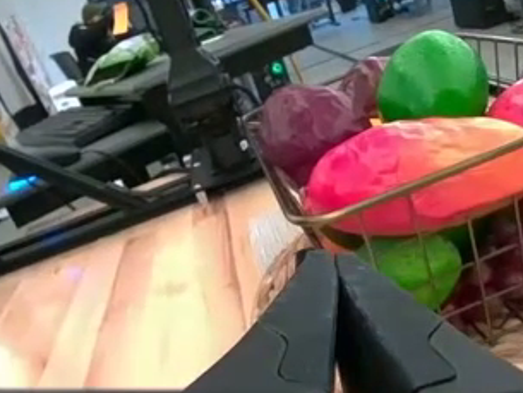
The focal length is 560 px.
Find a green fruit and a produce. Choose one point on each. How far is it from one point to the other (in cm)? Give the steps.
Green fruit: pixel (432, 86), depth ≈ 33.1 cm
Produce: pixel (402, 150), depth ≈ 27.0 cm
Difference in the image plane ≈ 5.2 cm
Depth difference = 33.1 - 27.0 = 6.1 cm
Straight-line distance = sqrt(difference in the image plane^2 + depth difference^2) = sqrt(5.2^2 + 6.1^2) = 8.0 cm
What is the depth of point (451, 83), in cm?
32.9
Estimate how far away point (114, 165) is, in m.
0.952
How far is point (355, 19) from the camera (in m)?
5.414
